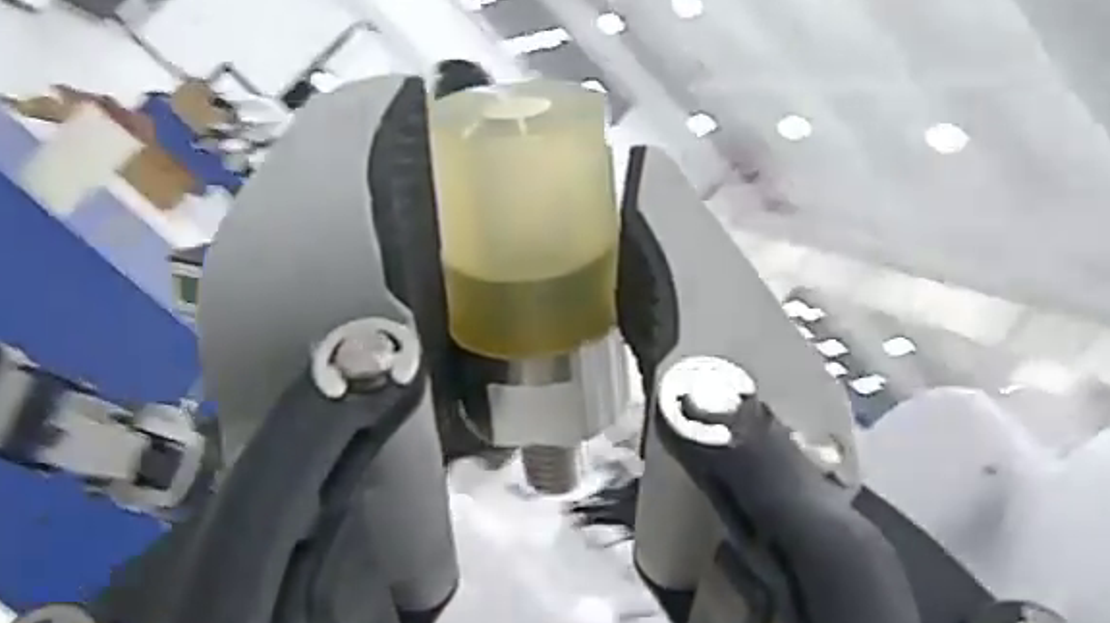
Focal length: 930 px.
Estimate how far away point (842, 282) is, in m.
6.95
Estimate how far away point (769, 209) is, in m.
7.52
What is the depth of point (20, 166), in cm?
108.4
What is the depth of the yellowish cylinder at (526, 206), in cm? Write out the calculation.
Actual size ≈ 3.7 cm
Edge pixels: (515, 86), (541, 356)
Size in the image = √((541 − 515)² + (356 − 86)²) = 271 px
Depth = focal length × actual size ÷ size in the image = 930 × 3.7 ÷ 271 = 12.7 cm
